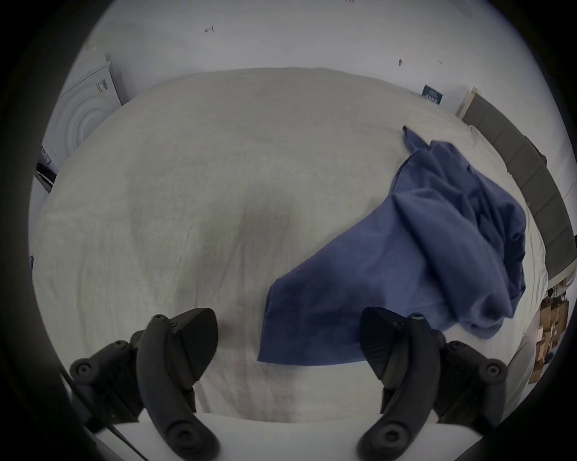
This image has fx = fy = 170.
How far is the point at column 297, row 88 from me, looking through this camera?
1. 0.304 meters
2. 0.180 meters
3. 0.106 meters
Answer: 1
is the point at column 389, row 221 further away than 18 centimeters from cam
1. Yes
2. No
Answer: 2
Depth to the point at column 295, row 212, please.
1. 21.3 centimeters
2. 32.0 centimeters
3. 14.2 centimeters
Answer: 3
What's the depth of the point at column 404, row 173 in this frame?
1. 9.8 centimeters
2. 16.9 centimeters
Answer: 2
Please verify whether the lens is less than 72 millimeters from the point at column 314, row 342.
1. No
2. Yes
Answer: 1
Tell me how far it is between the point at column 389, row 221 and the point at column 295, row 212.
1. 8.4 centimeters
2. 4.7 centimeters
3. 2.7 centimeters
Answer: 1
